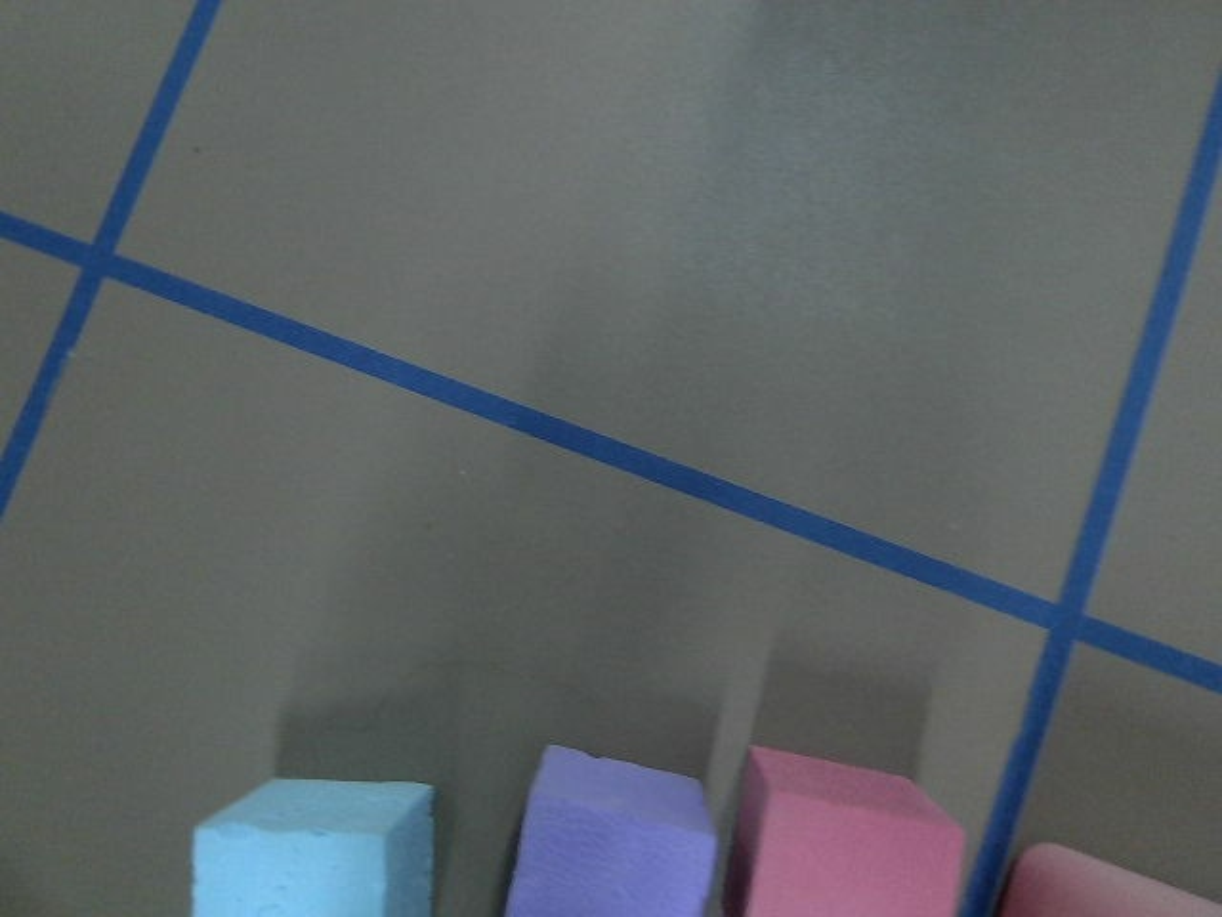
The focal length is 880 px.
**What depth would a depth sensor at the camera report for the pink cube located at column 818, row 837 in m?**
0.249 m.

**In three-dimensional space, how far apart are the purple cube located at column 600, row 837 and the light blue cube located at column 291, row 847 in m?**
0.084 m.

